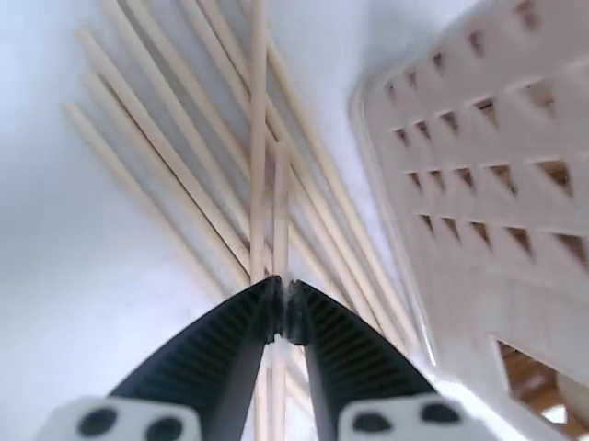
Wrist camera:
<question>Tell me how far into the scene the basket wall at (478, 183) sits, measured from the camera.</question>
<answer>11.2cm</answer>
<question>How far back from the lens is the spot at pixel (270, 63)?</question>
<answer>16.7cm</answer>
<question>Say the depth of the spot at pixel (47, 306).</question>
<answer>16.1cm</answer>
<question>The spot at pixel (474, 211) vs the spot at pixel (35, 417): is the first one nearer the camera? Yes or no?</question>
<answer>Yes</answer>
